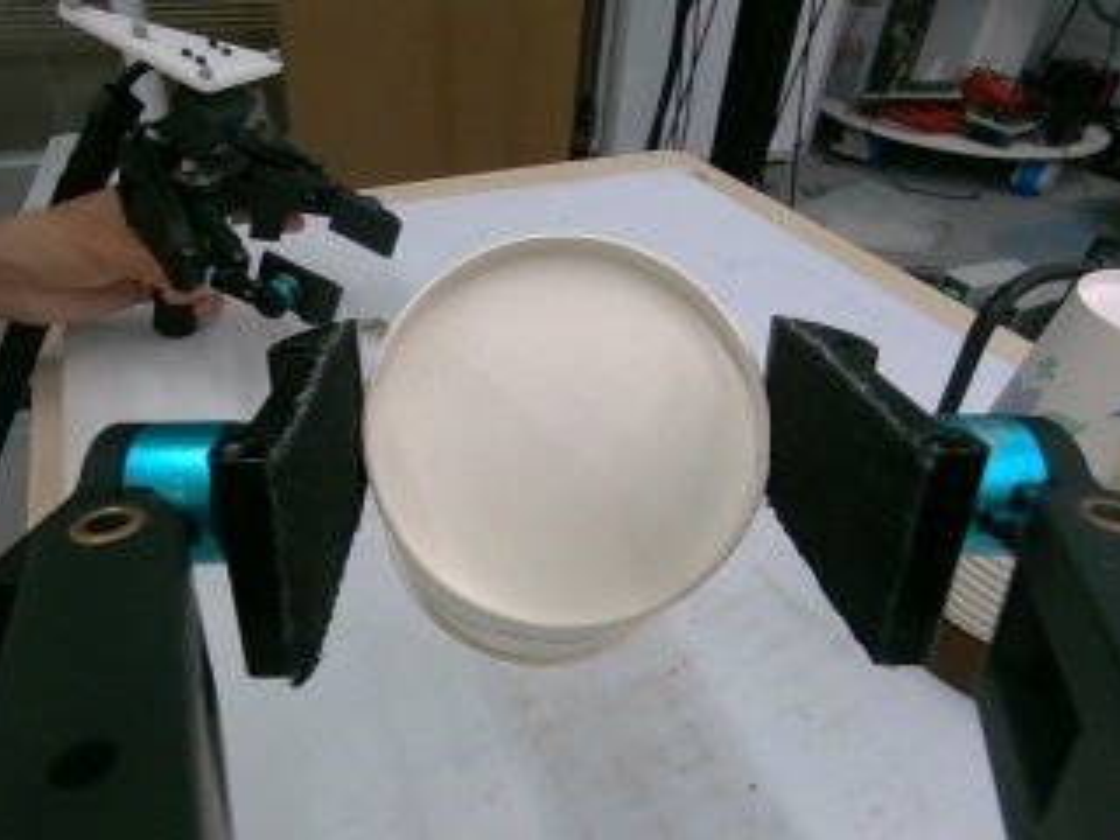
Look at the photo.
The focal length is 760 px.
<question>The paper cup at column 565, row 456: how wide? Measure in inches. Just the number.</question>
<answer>2.2</answer>
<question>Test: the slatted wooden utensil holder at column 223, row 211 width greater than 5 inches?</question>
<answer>No slatted wooden utensil holder in this image</answer>
